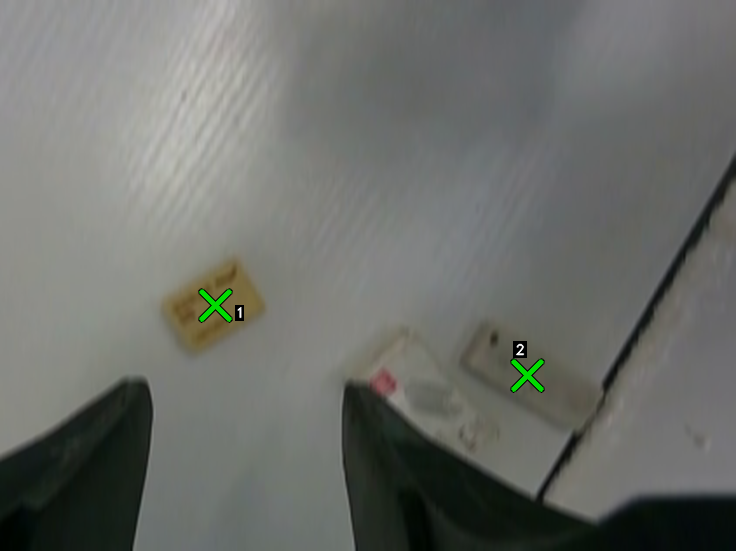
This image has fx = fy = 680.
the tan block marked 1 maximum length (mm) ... 33
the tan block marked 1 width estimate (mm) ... 23
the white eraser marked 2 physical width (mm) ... 20
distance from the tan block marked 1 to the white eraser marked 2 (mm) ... 121
